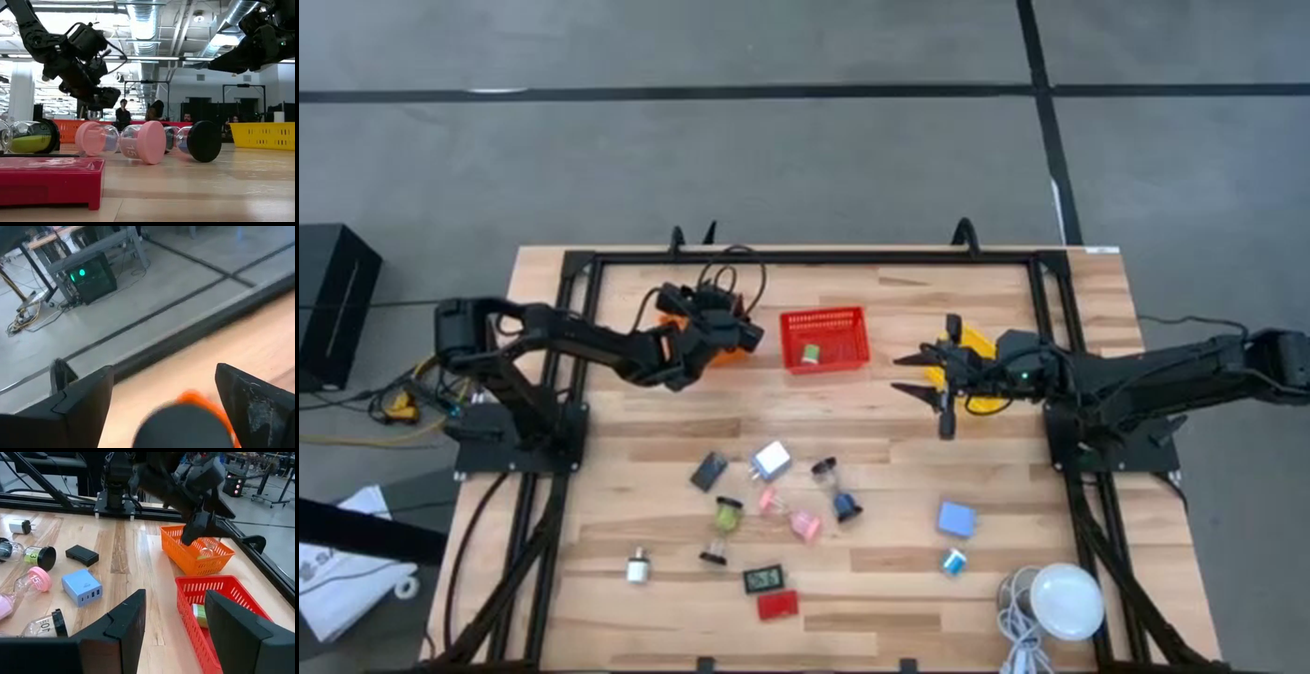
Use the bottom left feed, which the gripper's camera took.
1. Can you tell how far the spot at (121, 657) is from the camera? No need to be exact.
6 cm
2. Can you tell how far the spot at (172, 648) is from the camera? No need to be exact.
28 cm
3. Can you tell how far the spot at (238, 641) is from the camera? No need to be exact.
7 cm
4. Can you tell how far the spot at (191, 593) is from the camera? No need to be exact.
34 cm
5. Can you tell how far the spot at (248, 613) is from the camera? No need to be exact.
7 cm
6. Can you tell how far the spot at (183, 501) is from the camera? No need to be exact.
36 cm
